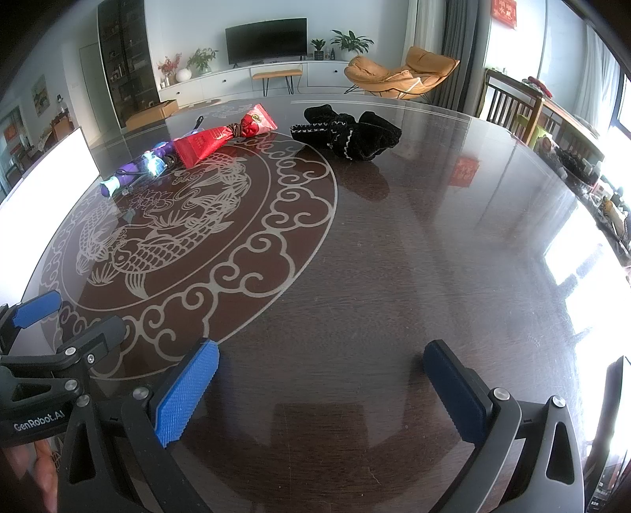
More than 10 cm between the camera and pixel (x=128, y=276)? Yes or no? Yes
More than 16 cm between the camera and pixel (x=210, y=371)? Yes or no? No
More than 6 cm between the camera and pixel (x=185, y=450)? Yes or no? Yes
